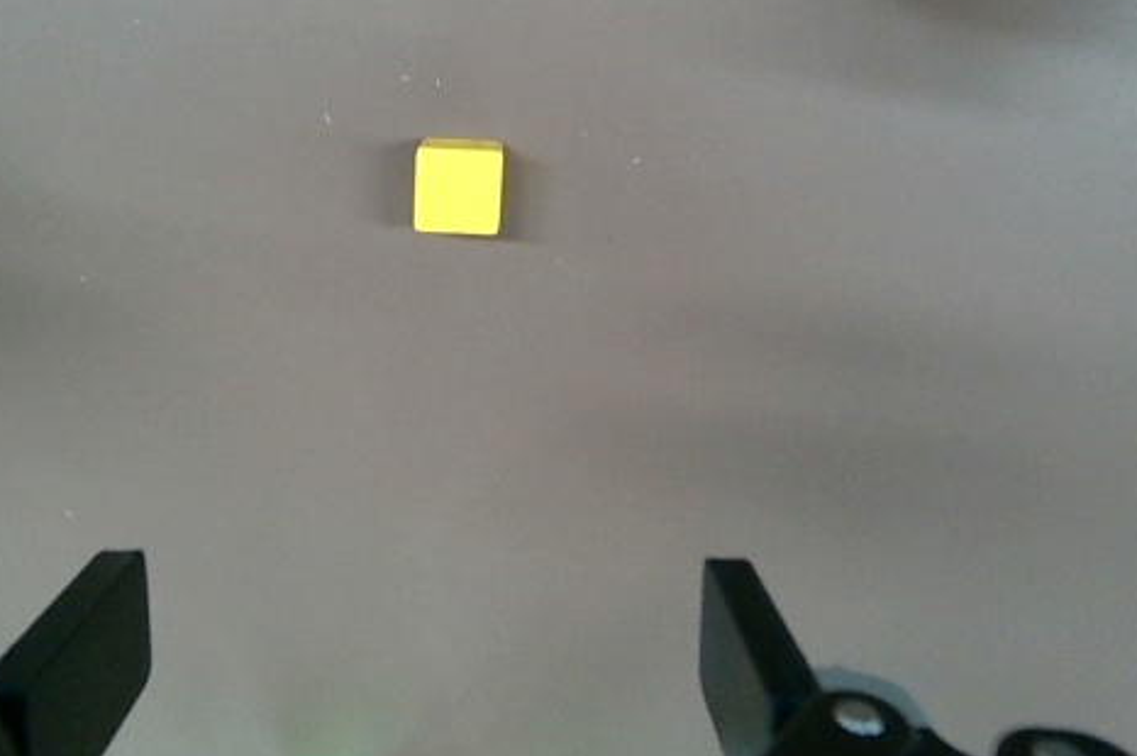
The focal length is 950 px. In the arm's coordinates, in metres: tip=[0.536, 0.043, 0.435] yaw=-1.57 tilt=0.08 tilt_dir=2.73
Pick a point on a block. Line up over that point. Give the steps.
Block: at (459, 186)
Where the gripper would land: (492, 214)
Offset right in the picture ≈ -0.019 m
Offset up in the picture ≈ 0.016 m
Picture right, in the arm's axes = (cos(yaw), sin(yaw)) = (cos(-1.57), sin(-1.57)) = (0.001, -1.000)
Picture up, in the arm's axes = (-sin(yaw), cos(yaw)) = (1.000, 0.001)
Move = offset right * picture right + offset up * picture up = -0.019 * (0.001, -1.000) + 0.016 * (1.000, 0.001) = (0.016, 0.019) m
New position = tip + move = (0.536, 0.043) + (0.016, 0.019) = (0.552, 0.062) m
Distance to move = sqrt(0.016^2 + 0.019^2) = 0.025 m
Lined up before the move (within 0.02 m)? 0.025 >= 0.02, so no
